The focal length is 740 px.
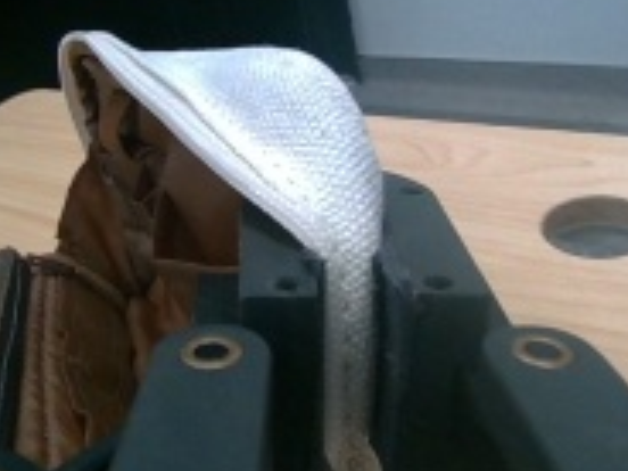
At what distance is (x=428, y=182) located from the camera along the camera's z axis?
405 mm

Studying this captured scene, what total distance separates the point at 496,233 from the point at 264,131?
0.909ft

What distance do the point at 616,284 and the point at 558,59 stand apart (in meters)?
1.505

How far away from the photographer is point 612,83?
164.6 cm

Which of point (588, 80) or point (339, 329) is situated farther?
point (588, 80)

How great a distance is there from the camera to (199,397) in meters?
0.065

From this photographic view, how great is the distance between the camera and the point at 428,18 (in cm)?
179.6

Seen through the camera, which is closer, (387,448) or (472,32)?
(387,448)

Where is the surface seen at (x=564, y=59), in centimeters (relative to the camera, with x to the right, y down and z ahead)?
(56.3, -39.7, 168.4)

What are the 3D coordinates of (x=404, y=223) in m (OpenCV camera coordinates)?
(0.011, -0.002, 0.092)

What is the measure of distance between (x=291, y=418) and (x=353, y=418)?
10 mm

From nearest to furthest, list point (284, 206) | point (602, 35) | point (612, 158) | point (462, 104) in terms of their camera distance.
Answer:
point (284, 206)
point (612, 158)
point (602, 35)
point (462, 104)

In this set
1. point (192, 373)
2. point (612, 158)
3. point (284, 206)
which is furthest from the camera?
point (612, 158)

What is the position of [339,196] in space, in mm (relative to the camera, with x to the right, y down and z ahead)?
(3, -5, 91)

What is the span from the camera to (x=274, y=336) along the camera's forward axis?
0.258 ft

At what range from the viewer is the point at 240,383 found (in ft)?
0.218

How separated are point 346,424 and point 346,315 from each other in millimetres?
13

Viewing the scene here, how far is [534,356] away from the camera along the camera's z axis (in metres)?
0.074

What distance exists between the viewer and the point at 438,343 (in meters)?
0.079

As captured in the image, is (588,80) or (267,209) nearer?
(267,209)

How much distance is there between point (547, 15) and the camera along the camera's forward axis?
5.402 ft

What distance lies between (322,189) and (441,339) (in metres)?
0.024
